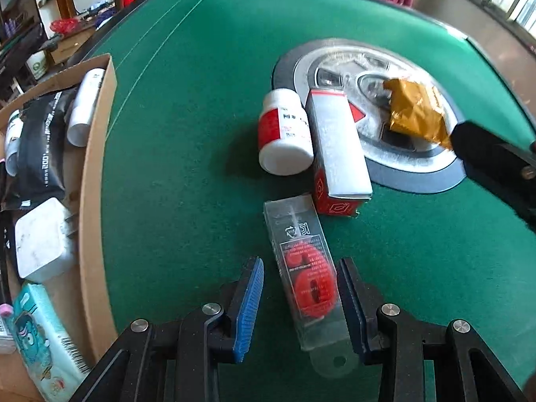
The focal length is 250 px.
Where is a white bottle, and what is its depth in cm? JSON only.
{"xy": [284, 132], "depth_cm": 14.0}
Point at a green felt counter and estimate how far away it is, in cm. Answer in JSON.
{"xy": [207, 114], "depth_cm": 18.1}
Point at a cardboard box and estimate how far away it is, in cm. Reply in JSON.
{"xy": [98, 169], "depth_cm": 13.7}
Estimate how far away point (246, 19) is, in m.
0.267
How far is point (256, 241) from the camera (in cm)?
14.5
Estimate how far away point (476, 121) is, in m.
0.252
